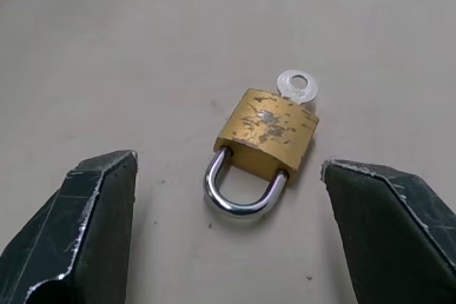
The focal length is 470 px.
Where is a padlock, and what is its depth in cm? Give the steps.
Location: (268, 132)
Endpoints: (226, 123), (302, 161)
Size in pixels = sqrt((302 - 226)**2 + (161 - 123)**2) = 85 px
Actual size ~ 2.3 cm
Distance from the camera = focal length * actual size / size in pixels = 470 * 2.3 / 85 = 12.7 cm
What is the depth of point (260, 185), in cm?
12.9
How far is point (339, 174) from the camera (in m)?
0.110
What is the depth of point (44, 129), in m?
0.134
